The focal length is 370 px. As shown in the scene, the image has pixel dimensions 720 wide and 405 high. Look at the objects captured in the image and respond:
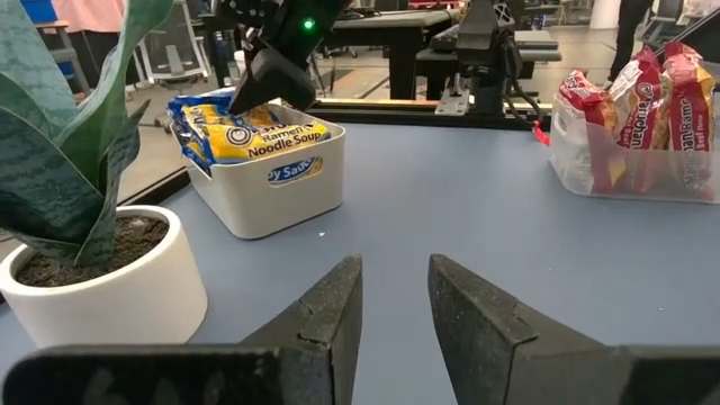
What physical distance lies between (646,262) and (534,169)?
190mm

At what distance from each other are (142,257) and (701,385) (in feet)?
0.841

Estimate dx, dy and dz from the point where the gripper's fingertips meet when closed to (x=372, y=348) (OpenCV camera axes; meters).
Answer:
(-0.004, 0.072, 0.123)

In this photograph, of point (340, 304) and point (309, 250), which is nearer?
point (340, 304)

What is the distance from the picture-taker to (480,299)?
0.075m

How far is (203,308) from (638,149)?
417mm

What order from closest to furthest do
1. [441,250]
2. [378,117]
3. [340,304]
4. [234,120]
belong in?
[340,304]
[441,250]
[234,120]
[378,117]

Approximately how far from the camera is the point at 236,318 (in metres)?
0.262

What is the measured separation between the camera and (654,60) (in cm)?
35.4

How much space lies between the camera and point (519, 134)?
1.858ft

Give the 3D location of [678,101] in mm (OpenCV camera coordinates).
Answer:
(294, -97, 335)

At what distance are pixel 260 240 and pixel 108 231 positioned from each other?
0.147m

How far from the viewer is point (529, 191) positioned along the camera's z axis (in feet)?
1.330

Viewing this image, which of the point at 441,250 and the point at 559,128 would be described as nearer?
the point at 441,250

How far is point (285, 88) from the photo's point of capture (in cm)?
33.8

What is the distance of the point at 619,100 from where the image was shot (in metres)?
0.372

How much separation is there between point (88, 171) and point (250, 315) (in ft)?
0.451

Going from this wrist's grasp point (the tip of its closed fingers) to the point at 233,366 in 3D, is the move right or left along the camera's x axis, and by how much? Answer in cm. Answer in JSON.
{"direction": "left", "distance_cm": 2.3}

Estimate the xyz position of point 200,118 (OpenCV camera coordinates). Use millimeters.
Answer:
(-165, -88, 368)

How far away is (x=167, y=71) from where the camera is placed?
11.218 feet

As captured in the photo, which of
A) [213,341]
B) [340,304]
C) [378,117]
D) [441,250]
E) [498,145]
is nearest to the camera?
[340,304]

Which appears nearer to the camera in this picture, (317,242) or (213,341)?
(213,341)

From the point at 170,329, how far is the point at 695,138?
0.475 m

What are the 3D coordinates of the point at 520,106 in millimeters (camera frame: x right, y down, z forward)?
(272, -173, 628)

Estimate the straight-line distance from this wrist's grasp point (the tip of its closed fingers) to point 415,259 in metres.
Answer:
0.207

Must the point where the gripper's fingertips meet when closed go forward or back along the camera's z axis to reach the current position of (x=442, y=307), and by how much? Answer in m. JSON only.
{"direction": "back", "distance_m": 0.019}

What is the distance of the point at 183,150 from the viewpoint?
15.64 inches
